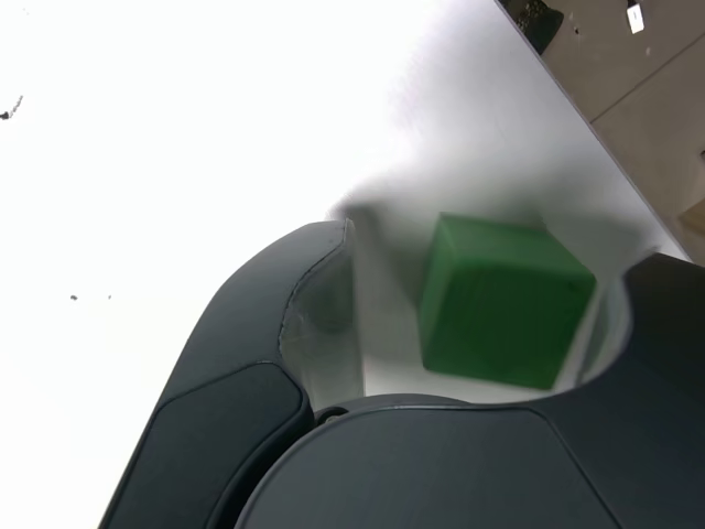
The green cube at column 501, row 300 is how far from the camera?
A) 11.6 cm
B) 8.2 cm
A) 11.6 cm
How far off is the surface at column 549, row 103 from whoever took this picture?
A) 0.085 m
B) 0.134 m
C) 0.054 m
B) 0.134 m
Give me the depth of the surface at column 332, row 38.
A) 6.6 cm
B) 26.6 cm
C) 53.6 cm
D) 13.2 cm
D) 13.2 cm
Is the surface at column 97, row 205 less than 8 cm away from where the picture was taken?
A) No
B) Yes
A) No
